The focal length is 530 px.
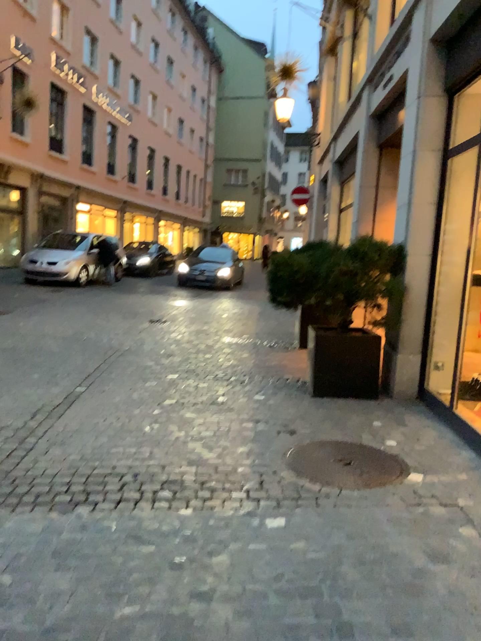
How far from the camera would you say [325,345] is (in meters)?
4.79

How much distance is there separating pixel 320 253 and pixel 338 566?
3032 millimetres

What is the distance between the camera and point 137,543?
7.71 feet

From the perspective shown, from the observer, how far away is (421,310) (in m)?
4.71

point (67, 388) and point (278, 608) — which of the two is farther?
point (67, 388)

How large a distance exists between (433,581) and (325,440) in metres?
1.62

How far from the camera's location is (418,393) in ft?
15.8

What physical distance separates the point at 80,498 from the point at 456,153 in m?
3.87

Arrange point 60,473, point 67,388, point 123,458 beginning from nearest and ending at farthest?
point 60,473 → point 123,458 → point 67,388

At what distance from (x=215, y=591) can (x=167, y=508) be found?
0.72m

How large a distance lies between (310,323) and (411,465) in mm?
1768

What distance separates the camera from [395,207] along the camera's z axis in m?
4.75

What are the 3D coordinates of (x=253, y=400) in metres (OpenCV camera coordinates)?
(0.12, 0.78, 4.75)

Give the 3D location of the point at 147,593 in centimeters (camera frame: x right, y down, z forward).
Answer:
(-35, 106, 200)

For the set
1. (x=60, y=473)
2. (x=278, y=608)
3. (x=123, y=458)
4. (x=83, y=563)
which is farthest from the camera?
(x=123, y=458)

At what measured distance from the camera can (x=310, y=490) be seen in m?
2.96

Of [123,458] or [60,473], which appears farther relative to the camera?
[123,458]

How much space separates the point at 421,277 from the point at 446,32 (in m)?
1.96

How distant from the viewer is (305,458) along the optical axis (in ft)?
11.2

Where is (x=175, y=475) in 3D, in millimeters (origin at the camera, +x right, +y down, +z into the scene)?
(-373, 943, 3088)

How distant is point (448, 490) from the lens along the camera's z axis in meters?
3.01

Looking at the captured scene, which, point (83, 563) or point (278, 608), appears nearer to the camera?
point (278, 608)

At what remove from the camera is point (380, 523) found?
262 cm
